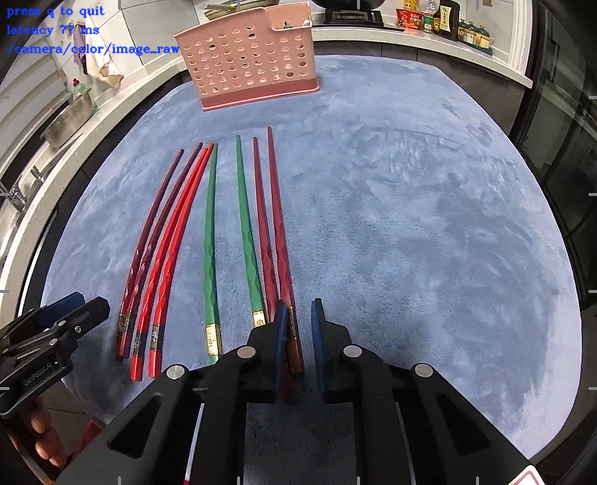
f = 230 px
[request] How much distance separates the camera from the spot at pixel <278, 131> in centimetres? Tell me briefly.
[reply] Estimated at 22.8 centimeters.
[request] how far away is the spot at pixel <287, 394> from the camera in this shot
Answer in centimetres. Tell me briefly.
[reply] Its depth is about 11.0 centimeters.
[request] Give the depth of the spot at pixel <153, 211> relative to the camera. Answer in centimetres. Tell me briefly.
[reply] That's 19.6 centimeters.
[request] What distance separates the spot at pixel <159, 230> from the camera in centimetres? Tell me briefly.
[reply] Its depth is about 18.2 centimeters.
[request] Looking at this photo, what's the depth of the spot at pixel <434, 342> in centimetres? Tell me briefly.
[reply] Somewhere near 11.1 centimeters.
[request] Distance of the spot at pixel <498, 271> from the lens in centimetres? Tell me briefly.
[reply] It's roughly 12.2 centimeters from the lens.
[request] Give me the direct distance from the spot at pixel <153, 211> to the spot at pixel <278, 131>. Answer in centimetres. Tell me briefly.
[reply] The distance is about 15.6 centimeters.
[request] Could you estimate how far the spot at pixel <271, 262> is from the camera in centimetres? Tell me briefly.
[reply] 15.2 centimeters.
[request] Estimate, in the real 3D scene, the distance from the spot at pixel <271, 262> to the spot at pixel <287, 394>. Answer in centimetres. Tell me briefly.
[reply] Around 8.4 centimeters, point to point.
